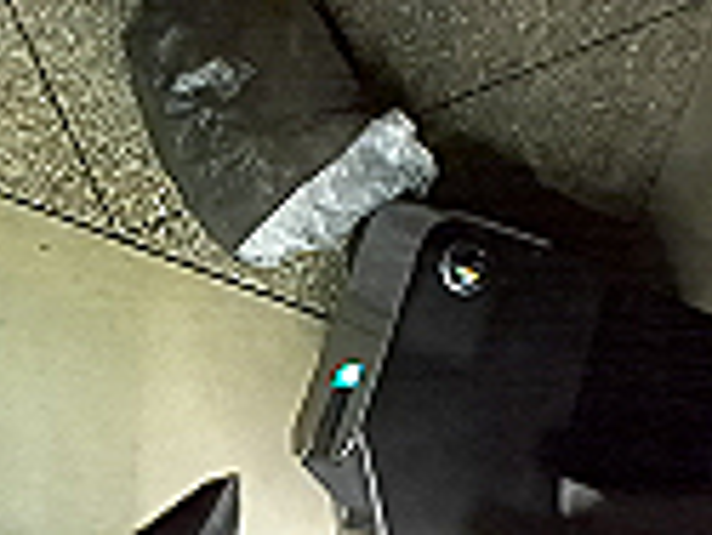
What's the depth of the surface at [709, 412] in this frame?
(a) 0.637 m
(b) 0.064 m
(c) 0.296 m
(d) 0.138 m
a
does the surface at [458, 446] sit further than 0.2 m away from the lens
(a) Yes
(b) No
a
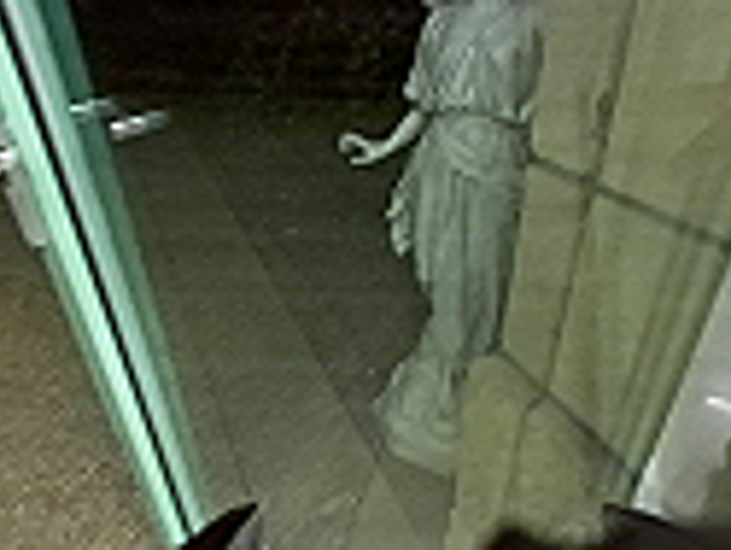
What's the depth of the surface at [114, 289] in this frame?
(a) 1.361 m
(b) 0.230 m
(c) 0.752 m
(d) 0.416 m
c
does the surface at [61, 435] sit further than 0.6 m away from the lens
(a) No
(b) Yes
b
